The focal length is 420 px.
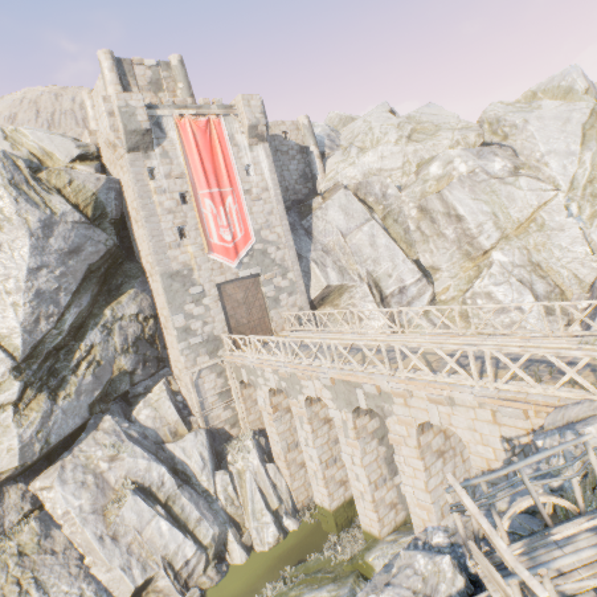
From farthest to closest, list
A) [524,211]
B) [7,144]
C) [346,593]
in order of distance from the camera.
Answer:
[524,211] → [7,144] → [346,593]

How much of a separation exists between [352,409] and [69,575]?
12.9 metres

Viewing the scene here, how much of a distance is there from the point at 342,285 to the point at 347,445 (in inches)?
517

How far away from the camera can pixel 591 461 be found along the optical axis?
18.5 ft

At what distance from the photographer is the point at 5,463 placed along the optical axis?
678 inches

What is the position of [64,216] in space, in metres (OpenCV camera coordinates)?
(-11.43, -4.04, 20.12)

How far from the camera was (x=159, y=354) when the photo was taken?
23.6m

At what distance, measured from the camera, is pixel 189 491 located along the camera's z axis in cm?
2026

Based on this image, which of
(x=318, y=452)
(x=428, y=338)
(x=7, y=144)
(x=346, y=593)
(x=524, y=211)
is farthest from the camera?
(x=524, y=211)

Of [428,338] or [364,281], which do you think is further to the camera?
[364,281]

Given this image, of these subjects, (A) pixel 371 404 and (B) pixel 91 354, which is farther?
(B) pixel 91 354

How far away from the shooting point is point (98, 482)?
19.0 m

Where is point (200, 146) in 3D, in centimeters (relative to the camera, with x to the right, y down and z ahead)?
(-562, -874, 2350)

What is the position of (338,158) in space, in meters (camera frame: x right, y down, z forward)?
(3.08, -11.09, 32.64)

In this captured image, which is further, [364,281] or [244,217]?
[364,281]

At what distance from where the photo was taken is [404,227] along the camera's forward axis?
31012 millimetres

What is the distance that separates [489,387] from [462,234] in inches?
744

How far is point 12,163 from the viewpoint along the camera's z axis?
1968cm

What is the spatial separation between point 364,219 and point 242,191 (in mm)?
9686

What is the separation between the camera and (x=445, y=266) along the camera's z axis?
95.8 ft

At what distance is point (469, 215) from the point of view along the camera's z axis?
28.2 metres

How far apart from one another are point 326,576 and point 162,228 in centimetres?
1726

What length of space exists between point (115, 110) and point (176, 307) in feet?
34.8
